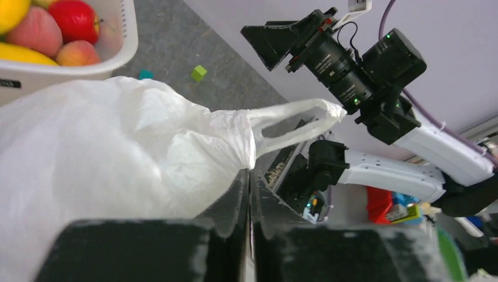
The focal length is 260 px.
Estimate the distance from the fingertips to the bag located at 117,135. Reply in plain English. Answer: Distance from the fingertips to the bag located at 117,135: 8.0 centimeters.
